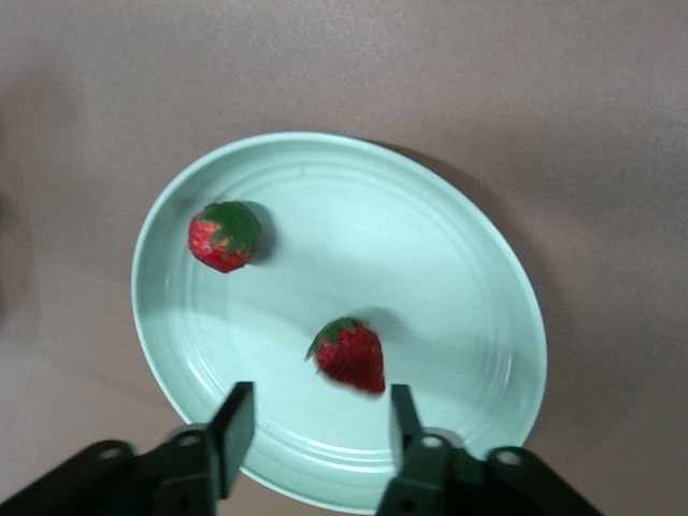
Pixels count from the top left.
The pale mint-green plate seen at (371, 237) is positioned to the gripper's right.
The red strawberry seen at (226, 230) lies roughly 8.8 cm from the fingertips.
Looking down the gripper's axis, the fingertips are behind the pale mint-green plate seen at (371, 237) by 3.1 cm.
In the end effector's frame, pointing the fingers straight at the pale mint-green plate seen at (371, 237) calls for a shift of 2.1 cm right and 7.1 cm up.
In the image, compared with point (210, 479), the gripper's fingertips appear higher.
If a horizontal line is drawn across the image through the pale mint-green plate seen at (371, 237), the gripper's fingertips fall below it.
